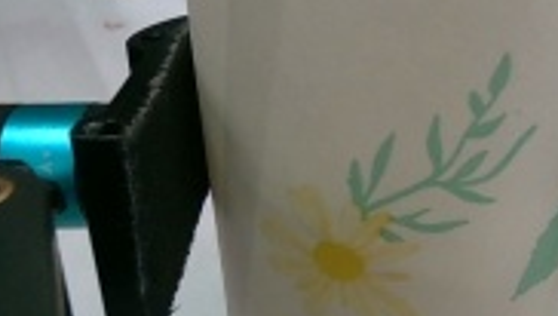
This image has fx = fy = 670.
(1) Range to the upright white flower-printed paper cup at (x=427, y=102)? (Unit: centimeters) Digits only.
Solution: 6.7
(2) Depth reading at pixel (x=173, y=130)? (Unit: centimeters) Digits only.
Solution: 8.5
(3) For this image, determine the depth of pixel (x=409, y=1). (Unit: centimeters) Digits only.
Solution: 6.2
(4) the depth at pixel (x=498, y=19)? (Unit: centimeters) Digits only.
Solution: 6.3
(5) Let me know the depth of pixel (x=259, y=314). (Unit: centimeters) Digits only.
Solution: 9.2
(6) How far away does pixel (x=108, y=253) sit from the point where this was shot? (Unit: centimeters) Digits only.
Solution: 7.8
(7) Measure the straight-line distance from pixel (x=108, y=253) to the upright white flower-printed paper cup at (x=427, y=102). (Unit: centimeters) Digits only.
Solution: 3.9
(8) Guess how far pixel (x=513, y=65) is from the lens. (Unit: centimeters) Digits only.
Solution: 6.6
